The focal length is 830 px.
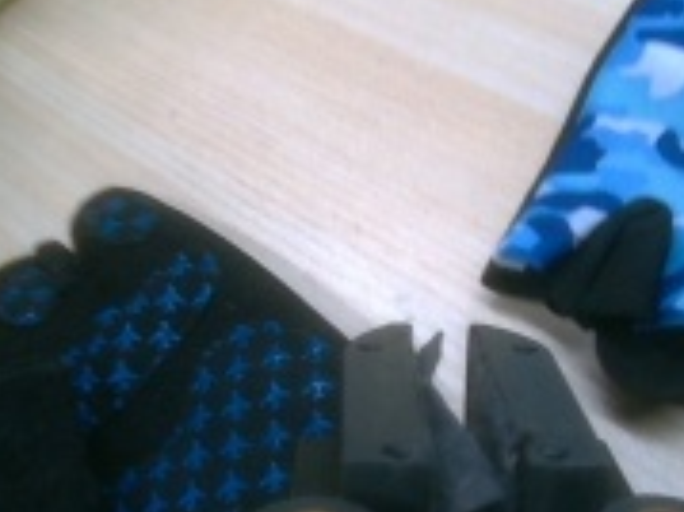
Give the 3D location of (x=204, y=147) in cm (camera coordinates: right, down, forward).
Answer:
(-2.9, -2.2, 17.9)

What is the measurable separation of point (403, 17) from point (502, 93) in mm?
33

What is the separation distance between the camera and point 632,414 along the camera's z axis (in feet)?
0.400

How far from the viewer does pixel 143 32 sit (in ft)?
0.678

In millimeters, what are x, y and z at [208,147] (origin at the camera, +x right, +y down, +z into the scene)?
(-28, -22, 178)

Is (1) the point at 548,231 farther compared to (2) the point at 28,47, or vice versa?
(2) the point at 28,47

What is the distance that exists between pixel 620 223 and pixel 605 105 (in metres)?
0.027

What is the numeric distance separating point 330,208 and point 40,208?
6.7 cm

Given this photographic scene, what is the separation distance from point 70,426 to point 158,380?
0.014m

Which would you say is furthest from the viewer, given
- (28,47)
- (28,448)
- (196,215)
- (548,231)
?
(28,47)

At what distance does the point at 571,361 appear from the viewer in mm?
129

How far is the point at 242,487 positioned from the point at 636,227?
0.231ft

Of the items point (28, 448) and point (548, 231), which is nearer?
point (28, 448)

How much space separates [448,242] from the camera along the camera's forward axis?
0.149 meters

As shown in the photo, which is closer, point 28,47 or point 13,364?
point 13,364

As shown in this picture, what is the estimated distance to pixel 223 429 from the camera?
105mm

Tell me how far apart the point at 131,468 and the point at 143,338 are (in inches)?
0.94

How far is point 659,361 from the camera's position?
117 mm

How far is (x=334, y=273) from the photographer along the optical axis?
0.152 m

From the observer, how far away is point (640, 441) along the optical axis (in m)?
0.120

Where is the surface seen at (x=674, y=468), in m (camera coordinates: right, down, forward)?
(0.048, 0.031, 0.116)

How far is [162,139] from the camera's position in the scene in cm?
18.4

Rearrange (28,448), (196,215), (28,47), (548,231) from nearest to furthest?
(28,448)
(548,231)
(196,215)
(28,47)
